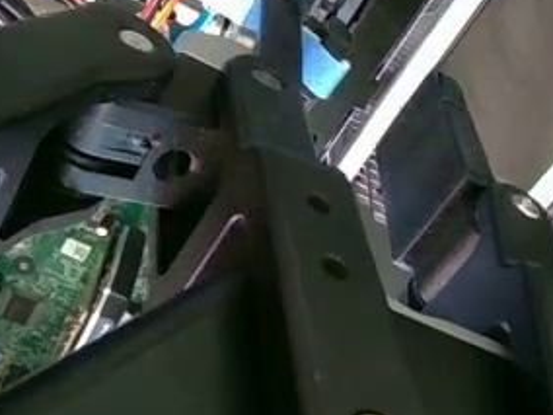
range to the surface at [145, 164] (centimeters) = 11.1
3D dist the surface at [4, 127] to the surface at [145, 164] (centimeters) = 2.8
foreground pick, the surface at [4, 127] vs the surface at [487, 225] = surface at [4, 127]
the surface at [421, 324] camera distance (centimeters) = 9.5
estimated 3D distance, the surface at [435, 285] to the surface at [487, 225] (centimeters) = 1.4
